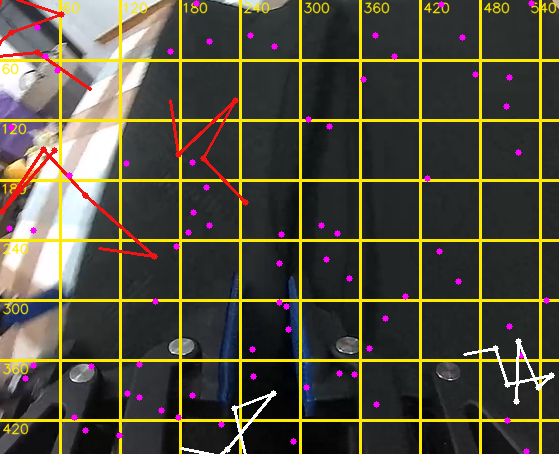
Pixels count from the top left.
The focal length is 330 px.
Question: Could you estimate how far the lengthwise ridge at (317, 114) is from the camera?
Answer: approximately 15.5 centimeters

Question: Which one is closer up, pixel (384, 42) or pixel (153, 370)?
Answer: pixel (153, 370)

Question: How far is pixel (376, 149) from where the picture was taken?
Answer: approximately 15.1 centimeters

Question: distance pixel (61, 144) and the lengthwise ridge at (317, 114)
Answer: approximately 46.6 centimeters

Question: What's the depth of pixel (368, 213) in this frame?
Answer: approximately 13.7 centimeters

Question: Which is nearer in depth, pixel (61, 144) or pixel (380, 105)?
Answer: pixel (380, 105)

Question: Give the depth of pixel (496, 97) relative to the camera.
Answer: approximately 13.6 centimeters

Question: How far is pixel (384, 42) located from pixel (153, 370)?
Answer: approximately 20.7 centimeters

